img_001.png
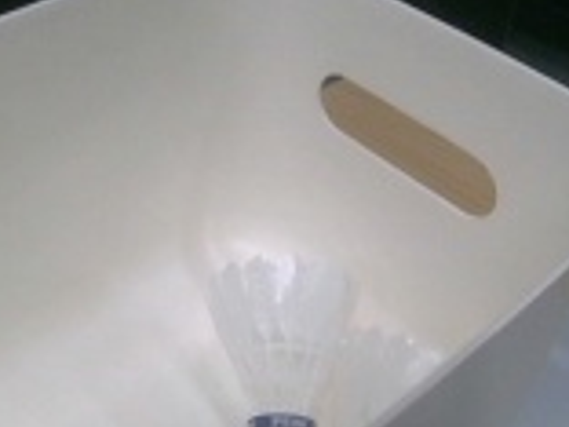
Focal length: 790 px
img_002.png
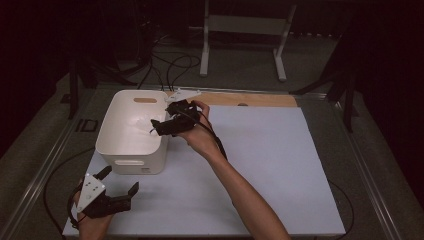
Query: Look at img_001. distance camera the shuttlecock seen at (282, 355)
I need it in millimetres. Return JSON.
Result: {"estimate_mm": 328}
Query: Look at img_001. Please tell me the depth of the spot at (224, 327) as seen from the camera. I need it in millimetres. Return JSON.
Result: {"estimate_mm": 347}
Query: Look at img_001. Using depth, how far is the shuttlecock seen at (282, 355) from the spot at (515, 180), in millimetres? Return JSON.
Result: {"estimate_mm": 122}
